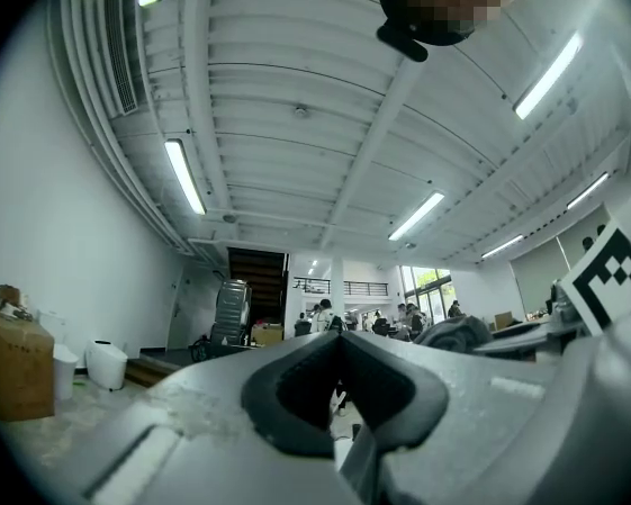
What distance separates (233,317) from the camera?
280.5 centimetres

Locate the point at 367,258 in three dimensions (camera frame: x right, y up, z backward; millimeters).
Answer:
(1161, -134, -3694)

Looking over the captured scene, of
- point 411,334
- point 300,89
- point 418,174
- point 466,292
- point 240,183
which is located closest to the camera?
point 300,89

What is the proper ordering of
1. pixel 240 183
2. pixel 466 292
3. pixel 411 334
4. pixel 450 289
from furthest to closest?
pixel 450 289 → pixel 466 292 → pixel 411 334 → pixel 240 183

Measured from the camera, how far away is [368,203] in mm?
2380

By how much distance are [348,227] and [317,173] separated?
1.100 m

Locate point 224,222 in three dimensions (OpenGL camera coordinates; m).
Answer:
(-1.694, 0.545, -2.955)

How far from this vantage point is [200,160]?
69.57 inches

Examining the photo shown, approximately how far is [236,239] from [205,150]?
188.1 centimetres

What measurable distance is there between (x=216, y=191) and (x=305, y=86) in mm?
1722

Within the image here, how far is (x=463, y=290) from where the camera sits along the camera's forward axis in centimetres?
452.3

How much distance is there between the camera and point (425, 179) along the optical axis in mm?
1846

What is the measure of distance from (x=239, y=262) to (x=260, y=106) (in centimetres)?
318.8

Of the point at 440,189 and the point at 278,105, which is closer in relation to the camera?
the point at 278,105

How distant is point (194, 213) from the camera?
2.711 meters

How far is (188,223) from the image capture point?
9.820 feet

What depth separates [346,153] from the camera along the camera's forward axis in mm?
1686

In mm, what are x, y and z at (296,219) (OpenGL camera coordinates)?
(-294, 494, -2545)

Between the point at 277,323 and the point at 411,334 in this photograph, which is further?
the point at 277,323

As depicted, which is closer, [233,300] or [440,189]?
[440,189]

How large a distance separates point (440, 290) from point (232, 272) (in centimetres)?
705.7

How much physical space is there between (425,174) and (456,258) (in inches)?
134.37

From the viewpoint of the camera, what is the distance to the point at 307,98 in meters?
1.183
